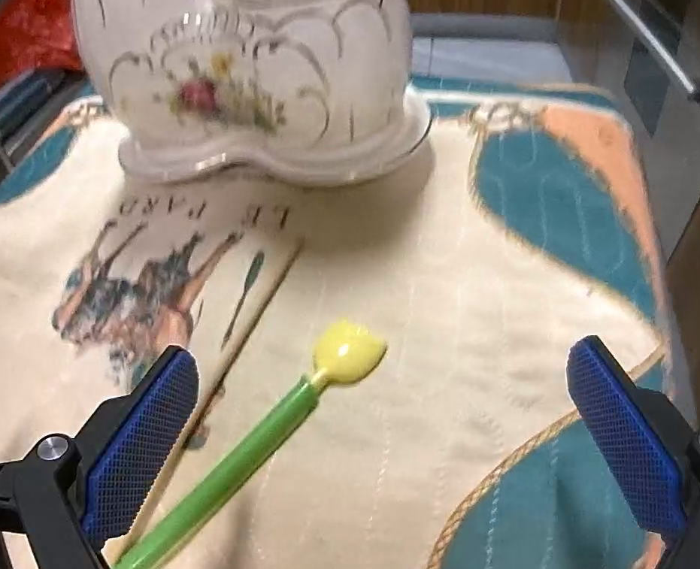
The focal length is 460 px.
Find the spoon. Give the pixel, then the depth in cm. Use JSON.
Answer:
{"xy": [250, 452], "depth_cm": 15.4}

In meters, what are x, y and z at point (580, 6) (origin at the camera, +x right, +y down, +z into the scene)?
(0.628, -0.745, 0.982)

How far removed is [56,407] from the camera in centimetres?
17.2

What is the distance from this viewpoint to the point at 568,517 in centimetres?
12.6

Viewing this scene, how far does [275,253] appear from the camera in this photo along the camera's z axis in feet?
0.703

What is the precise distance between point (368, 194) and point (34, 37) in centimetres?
55.4

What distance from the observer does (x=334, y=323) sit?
185 mm

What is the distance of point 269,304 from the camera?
0.647ft

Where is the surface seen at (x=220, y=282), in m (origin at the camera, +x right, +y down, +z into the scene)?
(-0.059, 0.000, 0.207)

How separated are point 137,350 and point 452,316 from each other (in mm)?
135

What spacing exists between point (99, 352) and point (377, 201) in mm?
153

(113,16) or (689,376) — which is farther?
(689,376)

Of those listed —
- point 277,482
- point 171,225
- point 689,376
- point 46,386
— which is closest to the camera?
point 277,482

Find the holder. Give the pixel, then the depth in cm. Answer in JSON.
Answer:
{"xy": [250, 61], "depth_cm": 16.9}

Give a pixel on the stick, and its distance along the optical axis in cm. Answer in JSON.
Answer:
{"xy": [234, 354], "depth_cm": 18.4}

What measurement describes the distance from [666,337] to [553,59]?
56.02 inches

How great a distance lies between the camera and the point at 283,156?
0.216 m

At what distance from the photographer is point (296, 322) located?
7.48 inches

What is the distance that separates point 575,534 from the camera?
0.399ft

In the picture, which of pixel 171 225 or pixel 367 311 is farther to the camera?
pixel 171 225
